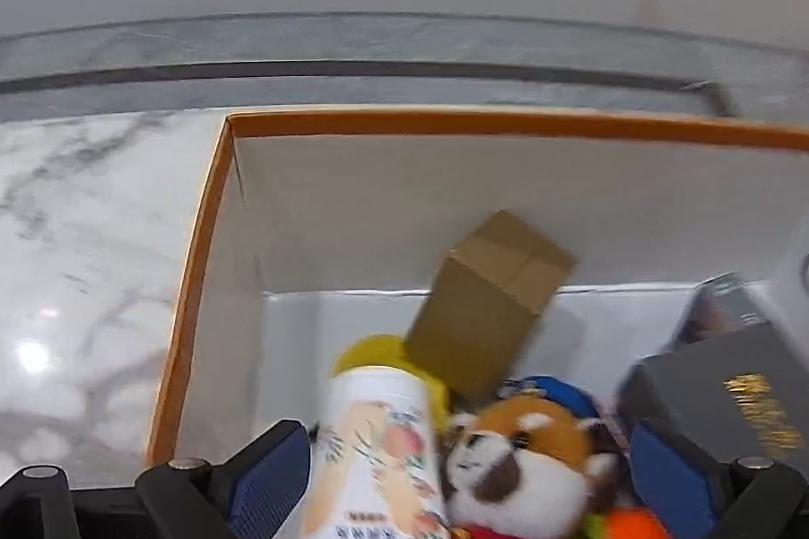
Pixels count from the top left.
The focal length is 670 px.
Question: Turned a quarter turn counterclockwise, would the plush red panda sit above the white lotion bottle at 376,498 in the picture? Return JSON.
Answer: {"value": "yes"}

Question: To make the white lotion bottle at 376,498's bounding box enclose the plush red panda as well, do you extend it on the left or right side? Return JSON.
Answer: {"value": "right"}

